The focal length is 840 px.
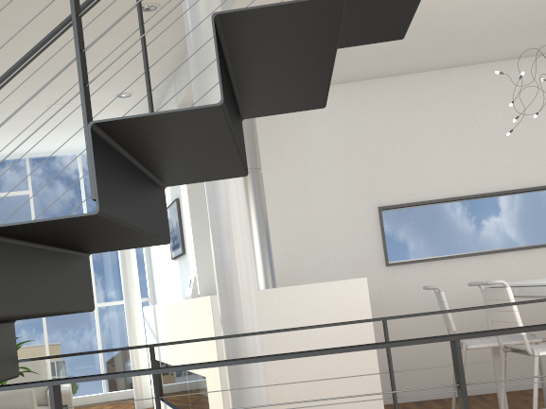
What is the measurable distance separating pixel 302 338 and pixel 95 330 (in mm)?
4507

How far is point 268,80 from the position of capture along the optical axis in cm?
205

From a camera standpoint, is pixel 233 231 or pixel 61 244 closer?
pixel 61 244

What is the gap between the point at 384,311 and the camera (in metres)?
5.69

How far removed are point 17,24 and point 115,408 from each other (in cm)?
385

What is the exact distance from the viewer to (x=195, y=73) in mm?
3165

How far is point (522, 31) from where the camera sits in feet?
17.1

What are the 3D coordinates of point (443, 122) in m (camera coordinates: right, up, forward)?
(1.14, 0.55, 5.82)

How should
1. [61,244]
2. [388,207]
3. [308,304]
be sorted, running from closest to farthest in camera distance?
[61,244]
[308,304]
[388,207]

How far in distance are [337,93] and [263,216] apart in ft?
4.34

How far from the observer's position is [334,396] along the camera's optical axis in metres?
3.83

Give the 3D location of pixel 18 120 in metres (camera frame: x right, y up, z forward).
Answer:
(-1.98, 0.66, 6.45)

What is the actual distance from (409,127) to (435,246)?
0.82 metres

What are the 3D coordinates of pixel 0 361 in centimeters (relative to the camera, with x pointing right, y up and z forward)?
(-75, -43, 223)

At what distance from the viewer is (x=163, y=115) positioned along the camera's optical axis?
153cm

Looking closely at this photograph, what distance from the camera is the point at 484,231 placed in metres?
5.82

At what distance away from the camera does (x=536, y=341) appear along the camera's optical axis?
4.18 meters

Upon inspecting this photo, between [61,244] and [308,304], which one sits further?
[308,304]

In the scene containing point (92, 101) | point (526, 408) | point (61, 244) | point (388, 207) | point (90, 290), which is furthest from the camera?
point (92, 101)

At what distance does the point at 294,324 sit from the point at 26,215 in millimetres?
4760

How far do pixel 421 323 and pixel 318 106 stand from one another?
3.55m

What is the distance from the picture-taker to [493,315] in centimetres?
382

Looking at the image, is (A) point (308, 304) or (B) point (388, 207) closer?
(A) point (308, 304)
